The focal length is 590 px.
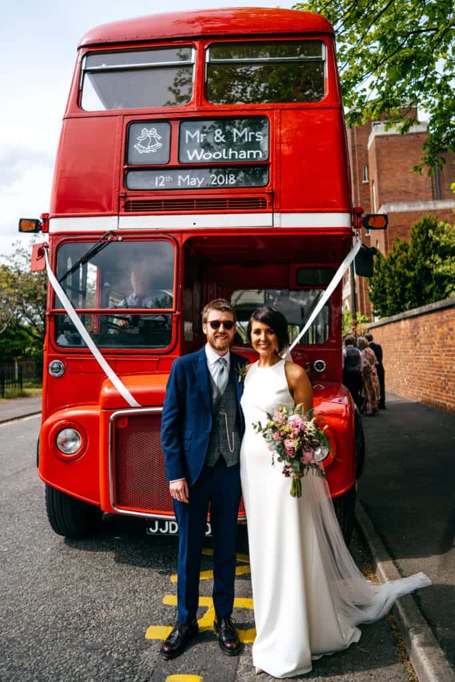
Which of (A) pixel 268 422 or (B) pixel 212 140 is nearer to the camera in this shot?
(A) pixel 268 422

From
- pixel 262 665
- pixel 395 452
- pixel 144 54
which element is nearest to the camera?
pixel 262 665

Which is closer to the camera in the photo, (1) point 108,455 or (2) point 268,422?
(2) point 268,422

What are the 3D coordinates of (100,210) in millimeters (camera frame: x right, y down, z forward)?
(-1033, -1063, 4777)

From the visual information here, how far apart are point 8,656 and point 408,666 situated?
2.12 meters

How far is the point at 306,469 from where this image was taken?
10.2 ft

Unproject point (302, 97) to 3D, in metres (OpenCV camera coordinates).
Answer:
(0.62, -2.03, 4.89)

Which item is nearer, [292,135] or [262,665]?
[262,665]

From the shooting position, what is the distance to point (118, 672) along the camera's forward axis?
3.01m

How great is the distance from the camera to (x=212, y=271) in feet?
19.6

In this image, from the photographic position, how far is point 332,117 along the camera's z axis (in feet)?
15.7

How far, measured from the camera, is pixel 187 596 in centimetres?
325

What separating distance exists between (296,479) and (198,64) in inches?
144

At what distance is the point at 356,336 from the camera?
13234mm

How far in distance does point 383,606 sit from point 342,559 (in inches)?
19.6

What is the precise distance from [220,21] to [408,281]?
60.7 feet

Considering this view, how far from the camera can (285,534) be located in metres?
3.07

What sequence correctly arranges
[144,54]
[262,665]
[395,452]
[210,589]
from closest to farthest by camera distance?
[262,665], [210,589], [144,54], [395,452]

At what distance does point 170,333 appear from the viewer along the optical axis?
15.7 feet

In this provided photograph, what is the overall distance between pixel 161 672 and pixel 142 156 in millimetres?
3733

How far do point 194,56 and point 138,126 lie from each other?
2.64 ft

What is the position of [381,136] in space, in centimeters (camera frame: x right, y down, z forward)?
(848, -1129, 3225)

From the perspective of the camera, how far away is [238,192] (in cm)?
473
